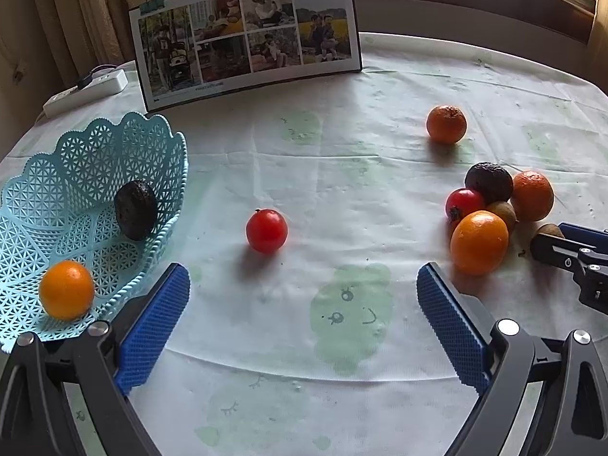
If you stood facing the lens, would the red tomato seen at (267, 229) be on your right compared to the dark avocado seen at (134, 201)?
no
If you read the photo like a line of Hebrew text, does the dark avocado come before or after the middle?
after
